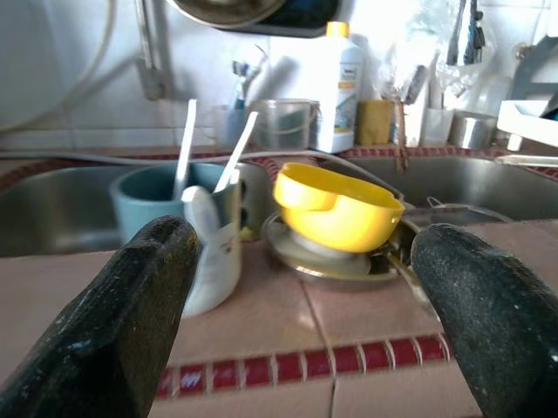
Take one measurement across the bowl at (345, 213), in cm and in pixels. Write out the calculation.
Actual span ≈ 9.8 cm
Edge pixels: (274, 192), (394, 228)
Span in pixels = sqrt((394 - 274)^2 + (228 - 192)^2) = 125 px
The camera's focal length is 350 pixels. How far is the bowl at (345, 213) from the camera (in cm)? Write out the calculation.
Distance = focal length * actual span / span in pixels = 350 * 9.8 / 125 = 27.4 cm
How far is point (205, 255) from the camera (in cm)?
22.5
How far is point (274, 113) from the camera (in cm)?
59.3
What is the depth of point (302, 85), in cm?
69.1
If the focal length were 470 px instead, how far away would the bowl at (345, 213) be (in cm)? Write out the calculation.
Distance = focal length * actual span / span in pixels = 470 * 9.8 / 125 = 36.8 cm
